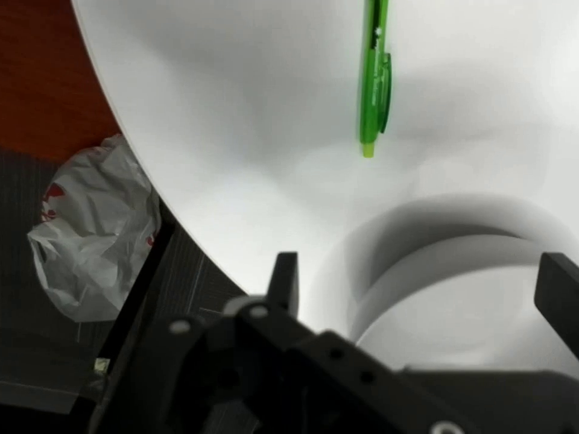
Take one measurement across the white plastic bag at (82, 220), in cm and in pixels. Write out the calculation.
Real span ≈ 24.2 cm
Endpoints: (42, 200), (148, 253)
Span in the image = √((148 − 42)² + (253 − 200)²) = 119 px
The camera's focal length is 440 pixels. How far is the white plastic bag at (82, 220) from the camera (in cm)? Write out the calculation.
Depth = focal length × real span / span in the image = 440 × 24.2 / 119 = 89.5 cm
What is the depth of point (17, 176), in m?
1.032
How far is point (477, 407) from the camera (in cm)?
8.5
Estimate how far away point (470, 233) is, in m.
0.290
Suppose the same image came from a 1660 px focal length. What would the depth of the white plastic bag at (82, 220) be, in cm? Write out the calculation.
Depth = focal length × real span / span in the image = 1660 × 24.2 / 119 = 337.6 cm
